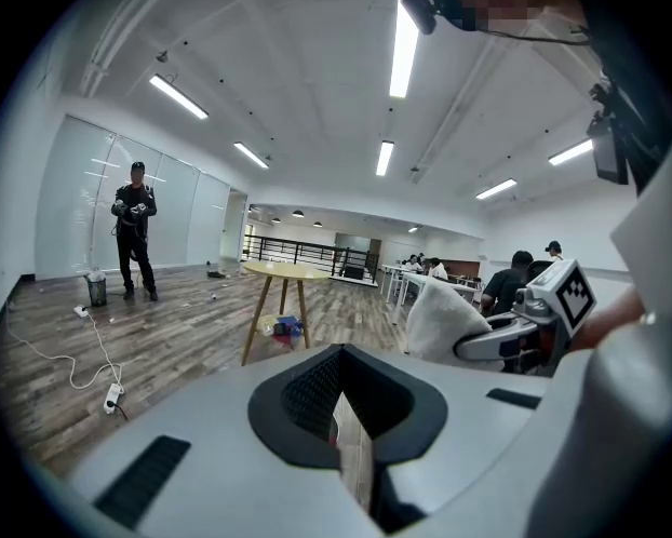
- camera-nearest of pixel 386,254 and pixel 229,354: pixel 229,354
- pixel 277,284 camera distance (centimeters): 328
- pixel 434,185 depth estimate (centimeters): 420
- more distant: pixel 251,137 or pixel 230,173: pixel 230,173
